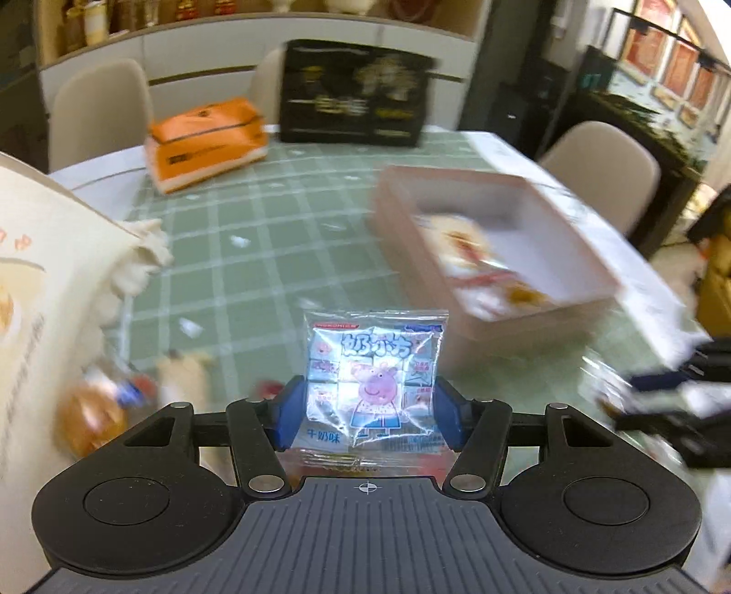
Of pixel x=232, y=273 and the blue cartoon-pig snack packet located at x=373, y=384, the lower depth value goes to the blue cartoon-pig snack packet located at x=373, y=384.
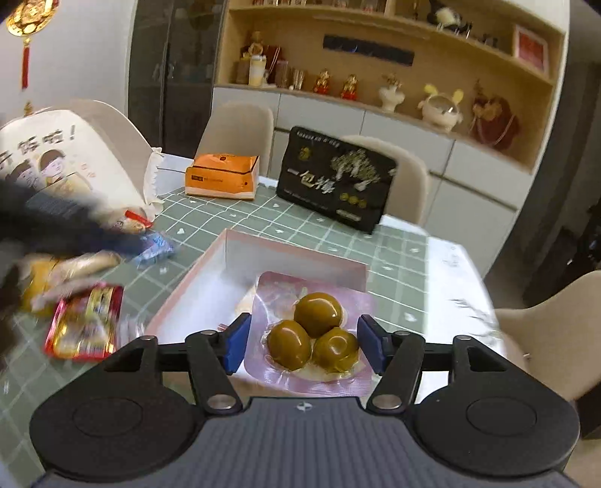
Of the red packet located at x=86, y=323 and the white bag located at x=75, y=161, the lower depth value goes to the red packet.
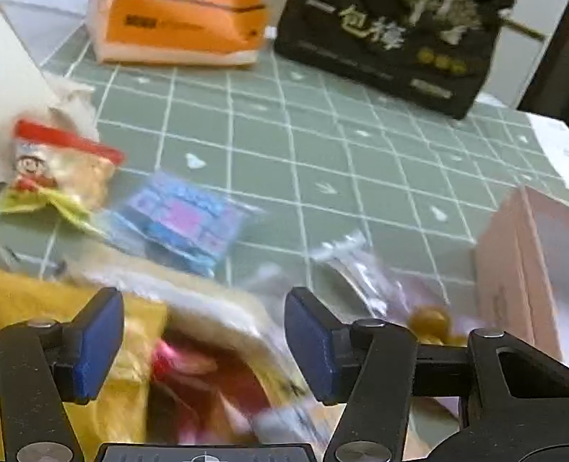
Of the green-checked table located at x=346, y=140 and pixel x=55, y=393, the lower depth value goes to pixel x=55, y=393.
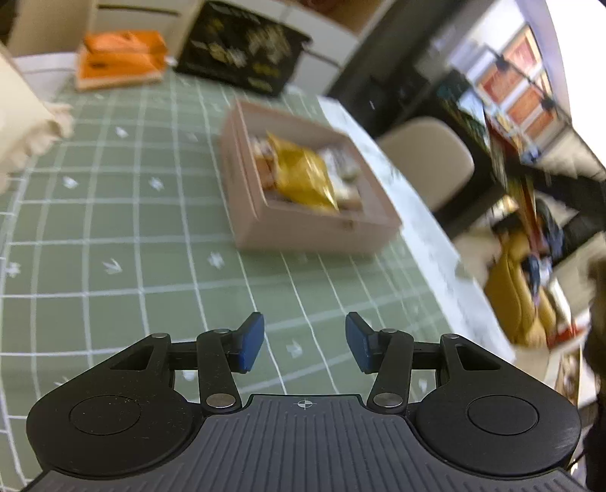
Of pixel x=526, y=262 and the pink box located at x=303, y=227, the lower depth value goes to the pink box located at x=303, y=227.
